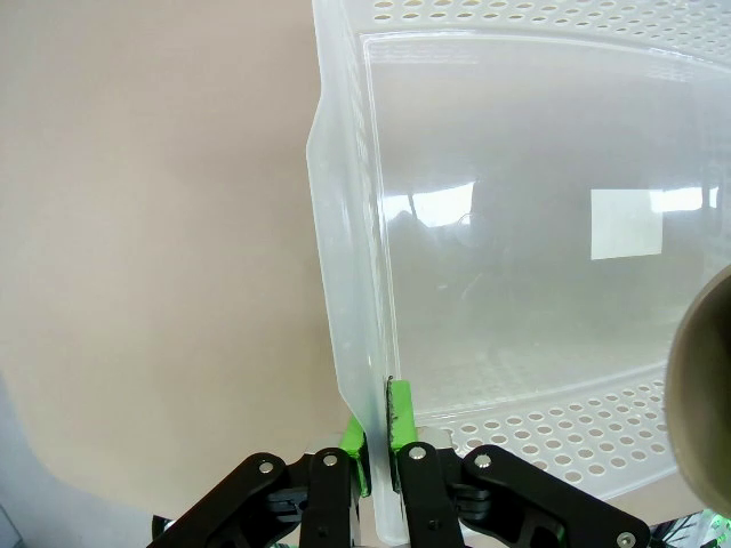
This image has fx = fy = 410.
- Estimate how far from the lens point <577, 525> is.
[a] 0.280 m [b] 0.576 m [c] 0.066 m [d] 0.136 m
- c
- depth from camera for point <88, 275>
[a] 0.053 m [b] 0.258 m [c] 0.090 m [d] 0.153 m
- b
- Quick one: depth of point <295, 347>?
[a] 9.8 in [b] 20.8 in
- a
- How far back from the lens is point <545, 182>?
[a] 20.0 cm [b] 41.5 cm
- a
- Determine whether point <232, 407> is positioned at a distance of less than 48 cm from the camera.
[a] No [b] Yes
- b
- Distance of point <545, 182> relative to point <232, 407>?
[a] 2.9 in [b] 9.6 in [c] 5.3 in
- b
